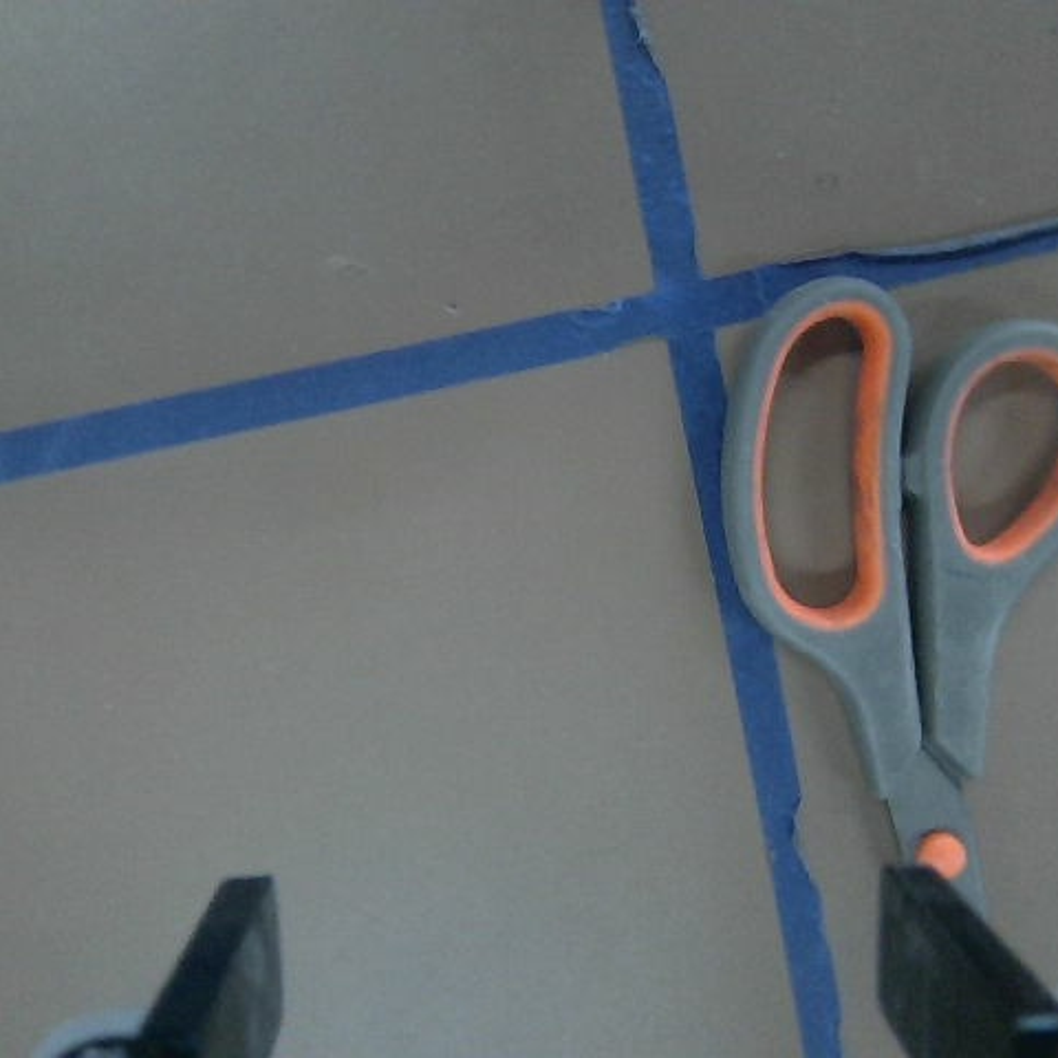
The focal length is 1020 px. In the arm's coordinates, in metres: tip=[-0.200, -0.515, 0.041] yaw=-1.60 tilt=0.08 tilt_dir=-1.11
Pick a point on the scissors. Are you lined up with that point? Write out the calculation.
Scissors: at (904, 649)
Where the gripper would land: (536, 789)
Error right in the image ≈ 0.071 m
Error up in the image ≈ 0.030 m
Image right, in the arm's axes = (cos(yaw), sin(yaw)) = (cos(-1.60), sin(-1.60)) = (-0.029, -1.000)
Image up, in the arm's axes = (-sin(yaw), cos(yaw)) = (1.000, -0.029)
Move = error right × image right + error up × image up = 0.071 × (-0.029, -1.000) + 0.030 × (1.000, -0.029) = (0.028, -0.072) m
Goal = tip + move = (-0.200, -0.515) + (0.028, -0.072) = (-0.172, -0.587) m
Length of the move = √(0.028² + (-0.072)²) = 0.077 m
Lined up (within 0.02 m)? 0.077 ≥ 0.02, so no
